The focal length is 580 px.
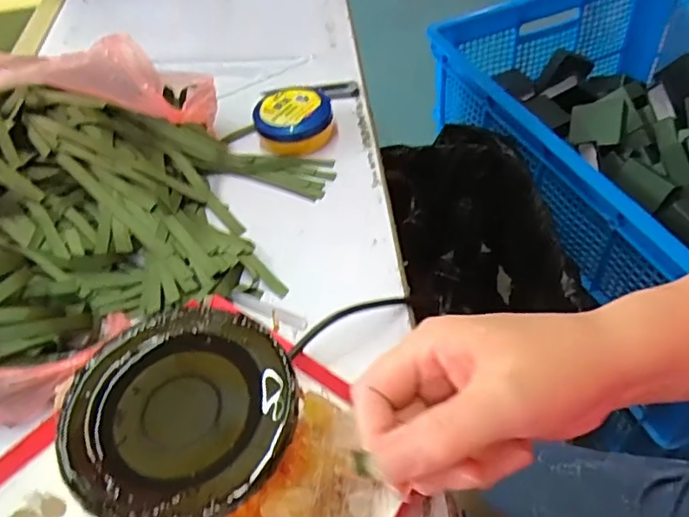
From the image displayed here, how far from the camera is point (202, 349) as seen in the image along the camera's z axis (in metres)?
0.315

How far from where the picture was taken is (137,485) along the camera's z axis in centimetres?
26.7

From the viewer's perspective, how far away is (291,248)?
459 mm

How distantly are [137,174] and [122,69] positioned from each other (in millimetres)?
95

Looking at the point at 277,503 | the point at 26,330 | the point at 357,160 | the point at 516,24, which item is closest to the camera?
the point at 277,503

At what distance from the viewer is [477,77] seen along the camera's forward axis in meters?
0.943

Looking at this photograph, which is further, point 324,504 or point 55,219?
point 55,219

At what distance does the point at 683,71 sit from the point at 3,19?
125.1 centimetres

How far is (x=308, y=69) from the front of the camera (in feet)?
2.044

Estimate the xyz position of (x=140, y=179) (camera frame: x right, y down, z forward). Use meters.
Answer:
(-0.172, -0.066, 0.490)

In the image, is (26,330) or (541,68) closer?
(26,330)

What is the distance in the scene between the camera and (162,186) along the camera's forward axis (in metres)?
0.494

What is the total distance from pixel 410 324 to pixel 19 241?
0.319m

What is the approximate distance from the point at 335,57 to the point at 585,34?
0.815m

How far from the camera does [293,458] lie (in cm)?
28.9

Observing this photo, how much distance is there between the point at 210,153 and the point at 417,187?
54.0 cm

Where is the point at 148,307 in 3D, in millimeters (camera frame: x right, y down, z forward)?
(-144, 36, 427)

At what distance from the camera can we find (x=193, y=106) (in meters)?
0.478

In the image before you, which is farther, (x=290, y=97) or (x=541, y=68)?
(x=541, y=68)

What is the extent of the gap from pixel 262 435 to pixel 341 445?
0.046 metres

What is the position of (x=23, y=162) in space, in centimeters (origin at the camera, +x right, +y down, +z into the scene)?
(-27.4, -8.2, 49.7)

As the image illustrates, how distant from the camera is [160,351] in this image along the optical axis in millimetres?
316

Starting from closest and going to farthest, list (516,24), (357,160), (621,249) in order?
(357,160)
(621,249)
(516,24)
